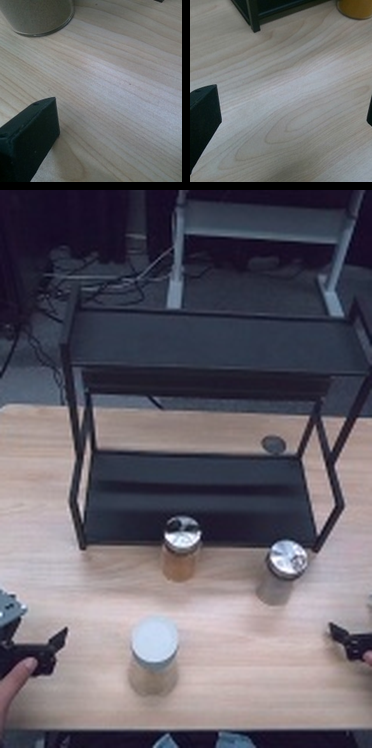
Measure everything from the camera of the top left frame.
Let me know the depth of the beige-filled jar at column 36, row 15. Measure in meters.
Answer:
0.098 m, roughly.
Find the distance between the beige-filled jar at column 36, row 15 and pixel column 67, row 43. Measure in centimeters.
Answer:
2.2 cm or so.
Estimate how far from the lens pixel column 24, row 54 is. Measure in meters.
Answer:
Looks like 0.106 m.
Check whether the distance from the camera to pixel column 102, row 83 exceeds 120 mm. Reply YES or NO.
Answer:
NO
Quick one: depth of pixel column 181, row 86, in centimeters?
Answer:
Its depth is about 8.0 cm.
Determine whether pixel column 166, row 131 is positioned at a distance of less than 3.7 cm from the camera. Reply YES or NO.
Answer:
NO
